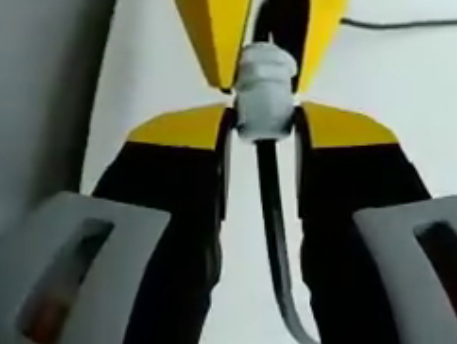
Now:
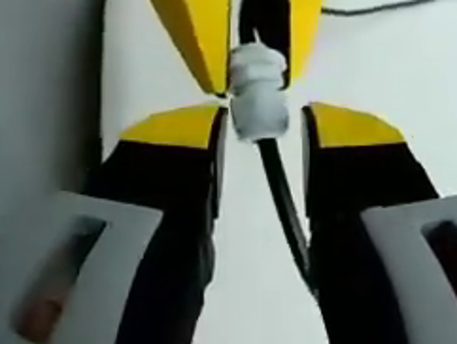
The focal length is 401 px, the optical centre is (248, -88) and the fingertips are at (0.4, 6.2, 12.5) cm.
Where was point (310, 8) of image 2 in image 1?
[330, 16]
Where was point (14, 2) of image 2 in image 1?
out of view
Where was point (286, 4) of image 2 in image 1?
[306, 10]
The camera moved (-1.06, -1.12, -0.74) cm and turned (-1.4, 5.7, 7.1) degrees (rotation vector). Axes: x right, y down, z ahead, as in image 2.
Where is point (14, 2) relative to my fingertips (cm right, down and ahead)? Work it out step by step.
Match in image 1: out of view, so can't triangulate
Depth ≈ 27.2 cm
Right of the camera ≈ -18.5 cm
Down from the camera ≈ 7.1 cm
From the fingertips = (right, down, depth) − fingertips = (-18.5, 7.1, 27.2) − (0.4, 6.2, 12.5) = (-18.9, 0.9, 14.7) cm
Would the fingertips close on that exact spot? no
